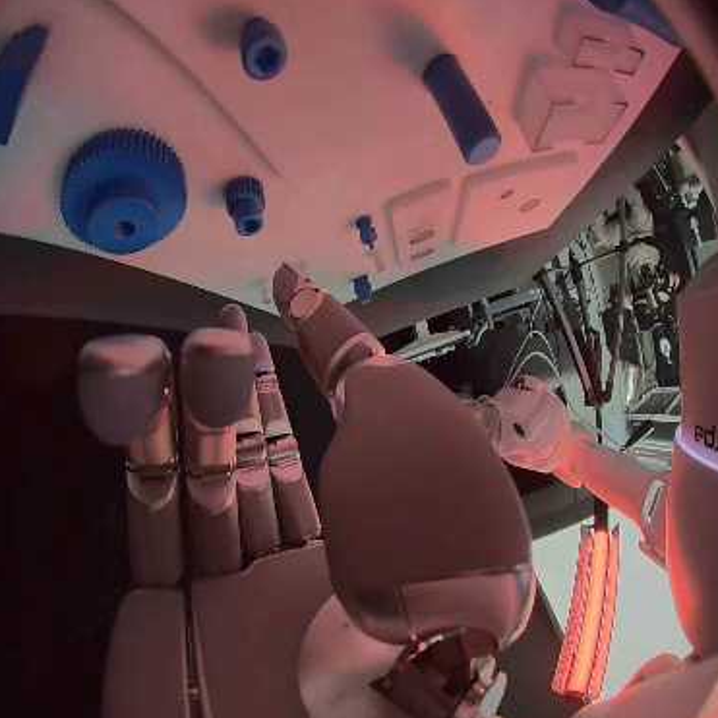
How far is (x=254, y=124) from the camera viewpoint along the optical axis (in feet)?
0.300

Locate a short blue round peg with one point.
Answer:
(262, 49)

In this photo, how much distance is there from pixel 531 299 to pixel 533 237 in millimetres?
1082

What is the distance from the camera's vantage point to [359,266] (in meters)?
0.273

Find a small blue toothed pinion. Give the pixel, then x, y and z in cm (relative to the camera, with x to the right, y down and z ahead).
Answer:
[246,204], at (-5.6, -6.6, 12.0)

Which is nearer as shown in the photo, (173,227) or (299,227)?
(173,227)

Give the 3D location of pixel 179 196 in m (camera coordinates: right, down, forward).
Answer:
(-0.080, -0.063, 0.095)

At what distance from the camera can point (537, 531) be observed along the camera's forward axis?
2.140 metres

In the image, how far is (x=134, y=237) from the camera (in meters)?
0.090

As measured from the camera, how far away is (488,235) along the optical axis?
278 mm

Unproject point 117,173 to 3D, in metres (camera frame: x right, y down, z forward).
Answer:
(-0.092, -0.064, 0.066)

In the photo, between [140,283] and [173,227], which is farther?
[140,283]

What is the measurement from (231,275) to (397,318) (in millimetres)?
419

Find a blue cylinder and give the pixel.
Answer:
[461,107]

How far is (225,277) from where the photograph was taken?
196 mm

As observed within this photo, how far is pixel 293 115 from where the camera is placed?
0.314ft

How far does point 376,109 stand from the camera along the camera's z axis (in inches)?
4.23

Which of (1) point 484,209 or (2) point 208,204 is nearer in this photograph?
(2) point 208,204

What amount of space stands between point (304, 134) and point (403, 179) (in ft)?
0.266

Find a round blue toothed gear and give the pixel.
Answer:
[122, 188]

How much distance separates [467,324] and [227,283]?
1.571m
